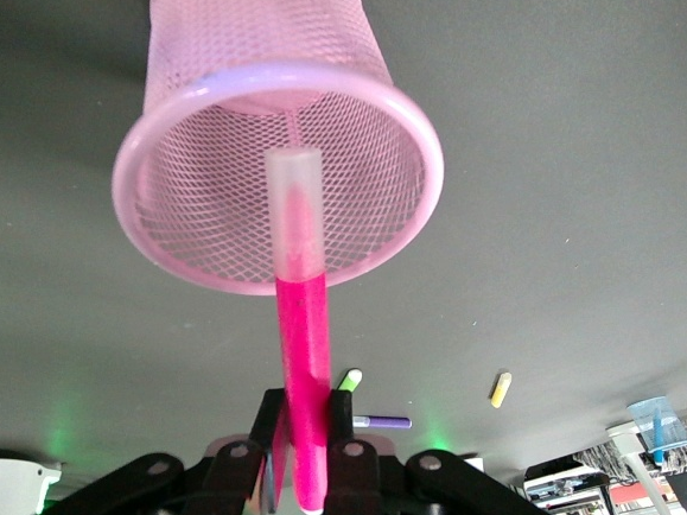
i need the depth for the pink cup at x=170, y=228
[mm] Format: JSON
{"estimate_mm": 135}
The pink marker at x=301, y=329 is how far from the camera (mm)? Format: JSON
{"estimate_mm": 137}
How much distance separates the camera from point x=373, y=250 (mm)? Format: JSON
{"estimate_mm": 154}
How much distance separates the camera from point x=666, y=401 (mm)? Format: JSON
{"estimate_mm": 1008}
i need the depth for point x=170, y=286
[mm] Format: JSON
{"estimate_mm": 308}
